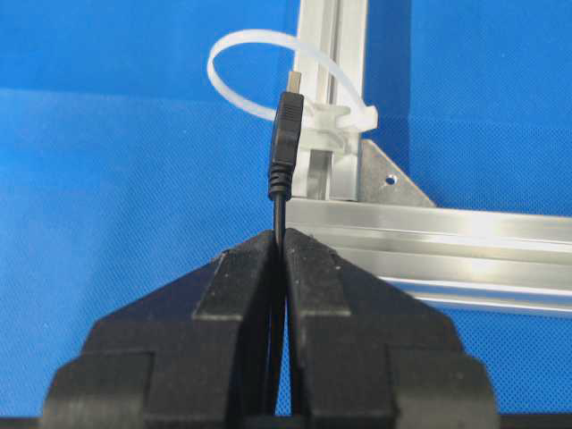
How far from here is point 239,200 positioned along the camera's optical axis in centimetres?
24.7

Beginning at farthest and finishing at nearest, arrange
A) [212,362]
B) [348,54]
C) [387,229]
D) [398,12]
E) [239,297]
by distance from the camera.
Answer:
[398,12]
[348,54]
[387,229]
[239,297]
[212,362]

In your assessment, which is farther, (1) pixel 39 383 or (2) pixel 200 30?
(2) pixel 200 30

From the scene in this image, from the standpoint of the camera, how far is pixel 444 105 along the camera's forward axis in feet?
0.861

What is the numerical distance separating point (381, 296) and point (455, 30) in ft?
0.737

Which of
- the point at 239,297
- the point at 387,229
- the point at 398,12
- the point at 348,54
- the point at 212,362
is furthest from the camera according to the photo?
the point at 398,12

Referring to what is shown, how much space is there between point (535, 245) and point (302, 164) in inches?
3.51

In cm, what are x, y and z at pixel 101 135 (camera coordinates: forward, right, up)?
(26.4, -8.2, 4.0)

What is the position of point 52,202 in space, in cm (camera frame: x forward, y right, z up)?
(25.0, -9.9, 0.9)

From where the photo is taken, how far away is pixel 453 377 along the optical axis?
0.228 feet

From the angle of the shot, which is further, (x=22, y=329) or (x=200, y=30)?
(x=200, y=30)

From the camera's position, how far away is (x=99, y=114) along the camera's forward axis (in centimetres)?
26.8

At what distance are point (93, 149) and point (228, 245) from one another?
0.258 ft

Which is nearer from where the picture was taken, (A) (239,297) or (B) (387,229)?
(A) (239,297)

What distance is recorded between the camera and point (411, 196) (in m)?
0.219

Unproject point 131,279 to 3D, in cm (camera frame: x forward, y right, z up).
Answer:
(23.4, -6.1, -2.3)

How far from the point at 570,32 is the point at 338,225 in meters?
0.162

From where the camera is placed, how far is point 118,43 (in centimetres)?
28.6

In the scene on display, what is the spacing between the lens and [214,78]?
0.203 meters

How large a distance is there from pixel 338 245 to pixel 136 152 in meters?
0.105

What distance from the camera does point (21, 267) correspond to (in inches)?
9.39

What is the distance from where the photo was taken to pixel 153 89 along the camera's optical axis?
0.273 meters

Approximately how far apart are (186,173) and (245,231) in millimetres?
39
